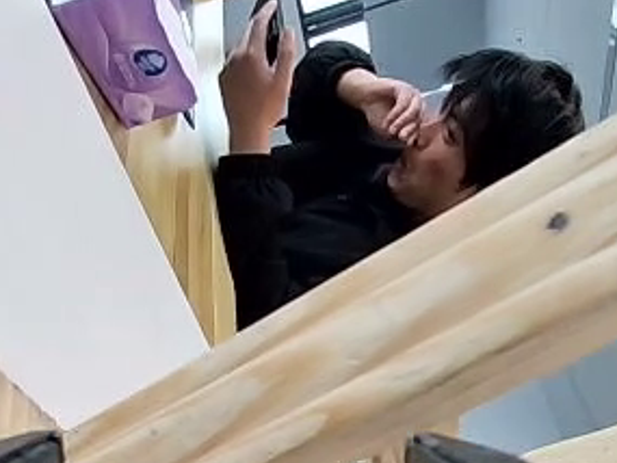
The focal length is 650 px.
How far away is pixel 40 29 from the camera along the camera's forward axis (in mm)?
354

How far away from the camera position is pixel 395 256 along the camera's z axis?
0.492 ft

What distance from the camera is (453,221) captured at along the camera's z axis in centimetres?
15.0

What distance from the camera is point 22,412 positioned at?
166mm

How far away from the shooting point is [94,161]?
1.252 feet

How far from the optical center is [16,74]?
310mm
